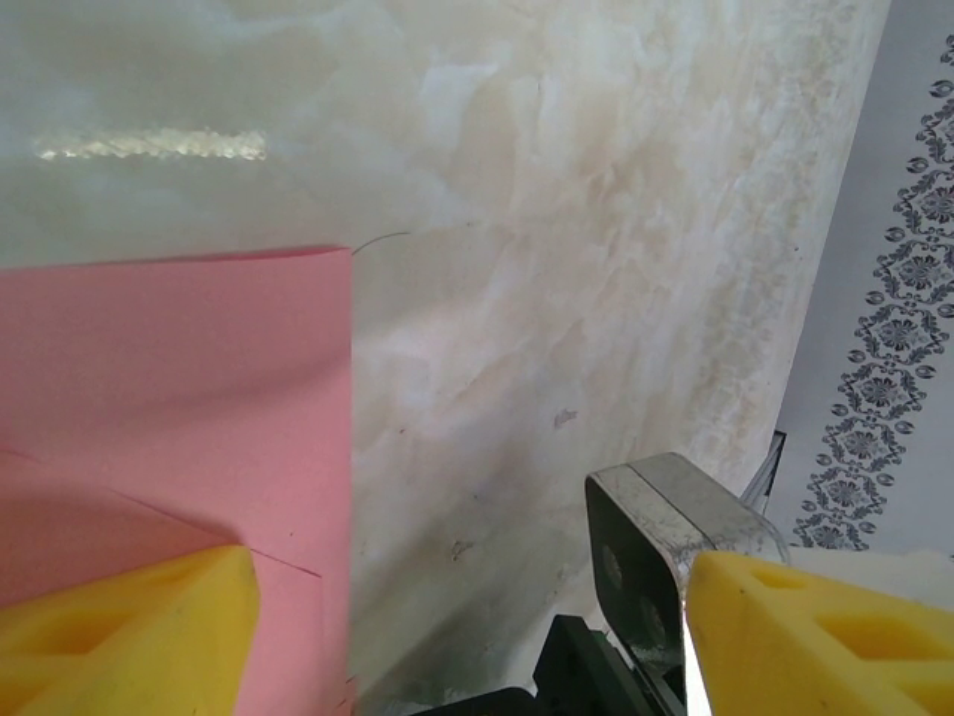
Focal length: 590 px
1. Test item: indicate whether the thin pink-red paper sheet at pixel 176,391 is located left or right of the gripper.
Left
